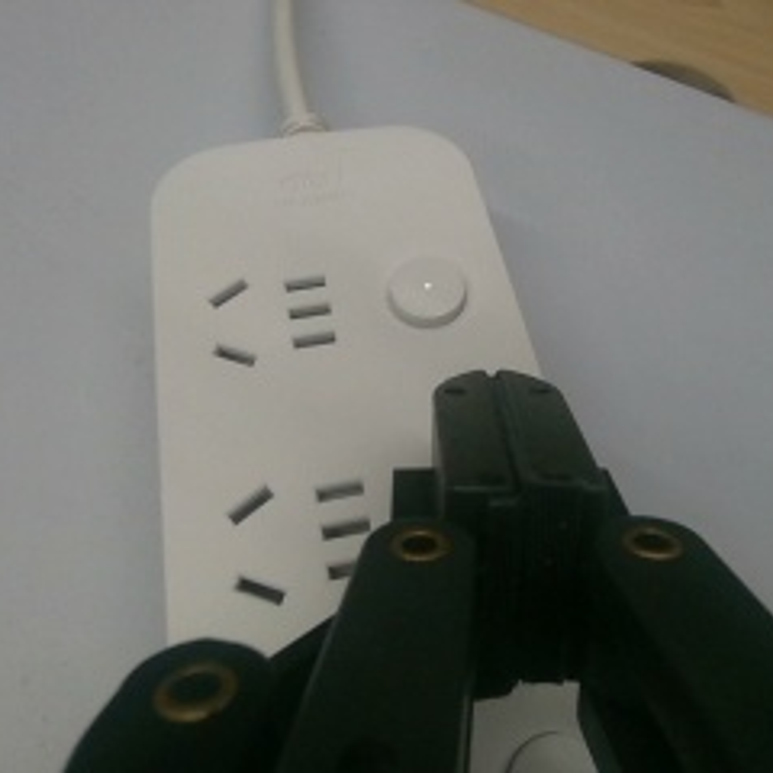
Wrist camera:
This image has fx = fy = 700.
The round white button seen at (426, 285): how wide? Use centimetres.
I'd put it at 1.4 centimetres.

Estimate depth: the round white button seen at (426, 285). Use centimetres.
13.0 centimetres.

